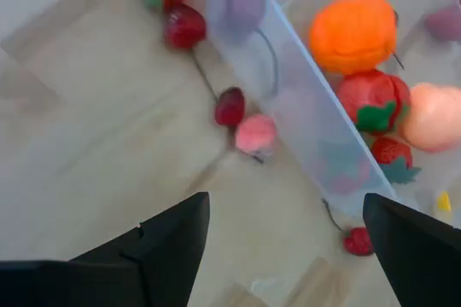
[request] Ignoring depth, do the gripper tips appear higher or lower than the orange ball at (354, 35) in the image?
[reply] lower
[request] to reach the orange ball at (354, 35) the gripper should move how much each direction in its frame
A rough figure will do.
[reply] right: 4 centimetres, then up: 7 centimetres, then forward: 7 centimetres
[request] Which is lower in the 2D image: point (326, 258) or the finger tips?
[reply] point (326, 258)
